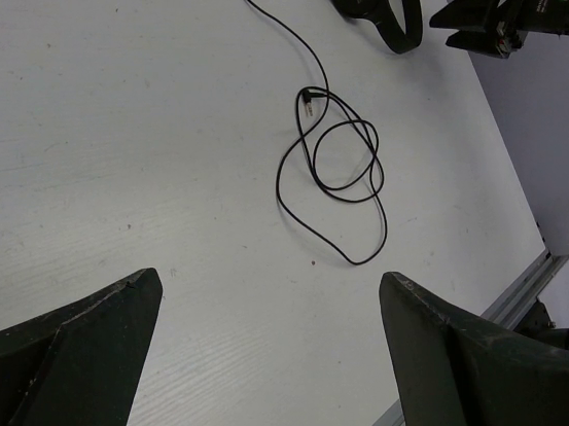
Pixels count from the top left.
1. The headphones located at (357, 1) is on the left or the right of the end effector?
right
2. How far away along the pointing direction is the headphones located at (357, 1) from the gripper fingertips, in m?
0.433
